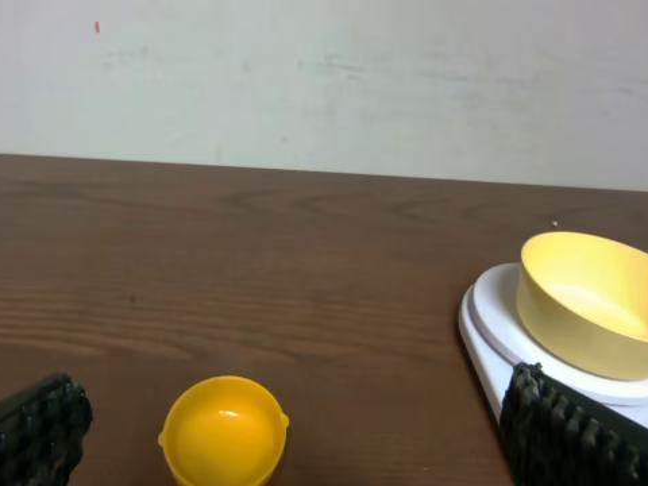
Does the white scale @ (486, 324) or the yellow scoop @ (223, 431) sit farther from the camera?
the white scale
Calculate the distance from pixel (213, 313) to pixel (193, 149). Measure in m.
about 0.313 m
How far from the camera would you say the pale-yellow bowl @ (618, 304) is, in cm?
about 34.4 cm
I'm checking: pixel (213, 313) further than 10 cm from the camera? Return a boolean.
true
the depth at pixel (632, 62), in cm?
about 58.5 cm
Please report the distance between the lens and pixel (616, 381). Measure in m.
about 0.287 m
